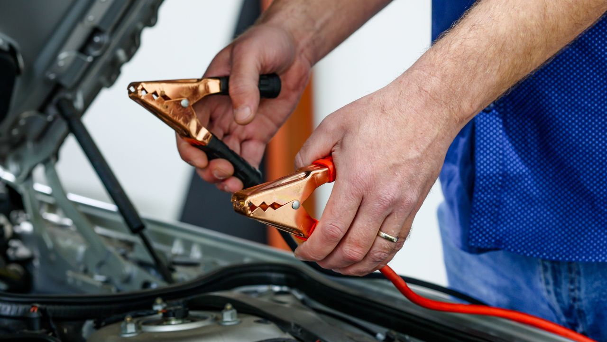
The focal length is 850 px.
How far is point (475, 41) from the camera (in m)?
0.70
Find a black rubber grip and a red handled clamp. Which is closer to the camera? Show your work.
Black rubber grip: at (234, 159), depth: about 87.6 cm
Red handled clamp: at (286, 199), depth: about 70.6 cm
Comparison: 70.6 < 87.6
Closer to the camera: red handled clamp
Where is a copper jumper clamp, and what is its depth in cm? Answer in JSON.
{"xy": [186, 117], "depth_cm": 84.2}
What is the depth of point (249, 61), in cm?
89.2
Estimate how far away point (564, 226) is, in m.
0.93
